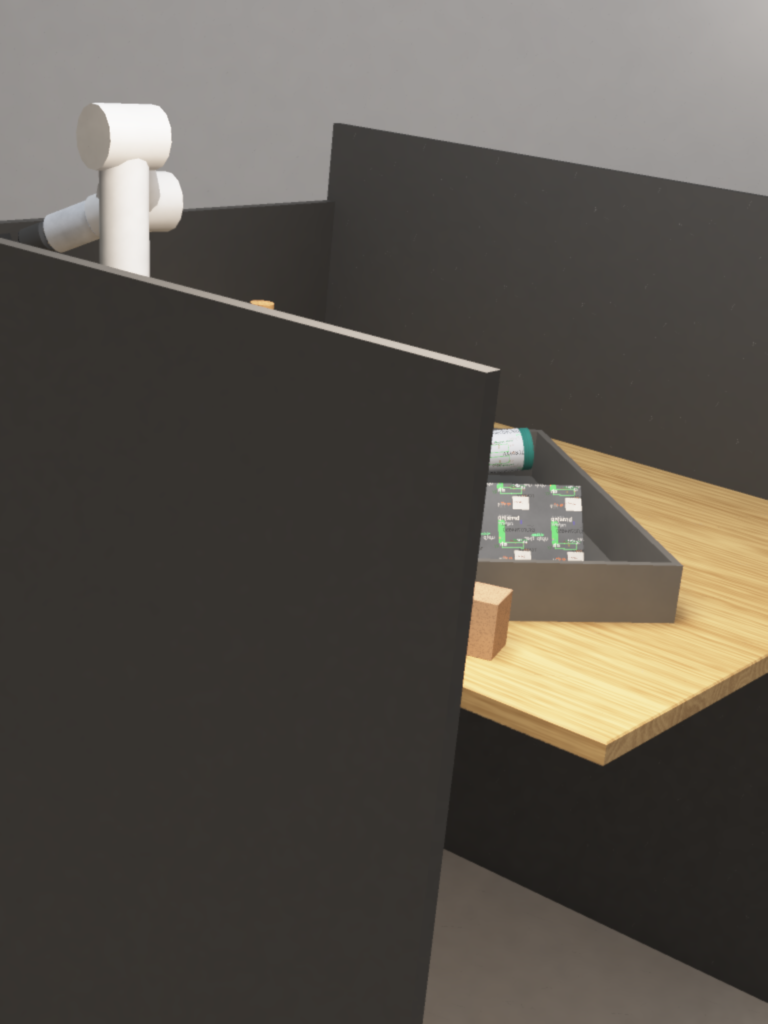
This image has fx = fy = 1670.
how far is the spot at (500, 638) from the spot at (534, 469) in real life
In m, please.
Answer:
0.71m.
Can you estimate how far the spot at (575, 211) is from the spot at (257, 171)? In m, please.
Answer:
3.09m.
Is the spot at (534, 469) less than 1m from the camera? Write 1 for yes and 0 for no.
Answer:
0
